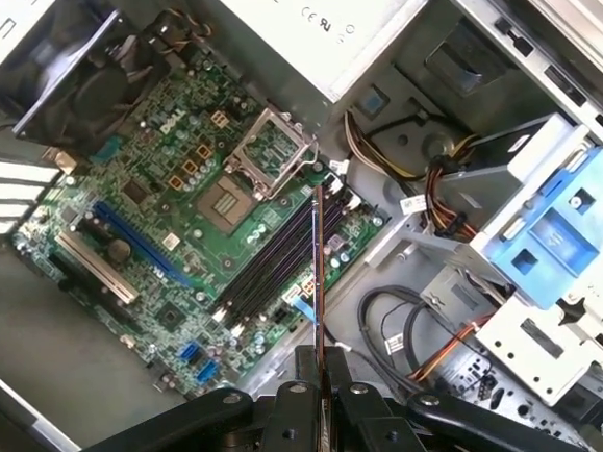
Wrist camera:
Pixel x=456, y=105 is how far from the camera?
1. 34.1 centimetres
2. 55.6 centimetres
1.
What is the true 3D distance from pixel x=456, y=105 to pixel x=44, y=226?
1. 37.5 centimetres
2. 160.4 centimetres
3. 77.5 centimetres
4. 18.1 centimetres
1.
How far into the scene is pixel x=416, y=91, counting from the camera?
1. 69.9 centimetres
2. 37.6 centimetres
2.
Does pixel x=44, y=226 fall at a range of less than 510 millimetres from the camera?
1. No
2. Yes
2.
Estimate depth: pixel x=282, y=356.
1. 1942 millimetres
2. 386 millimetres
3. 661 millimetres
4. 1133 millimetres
2.
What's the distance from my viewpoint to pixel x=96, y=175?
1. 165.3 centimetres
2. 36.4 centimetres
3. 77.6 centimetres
2.
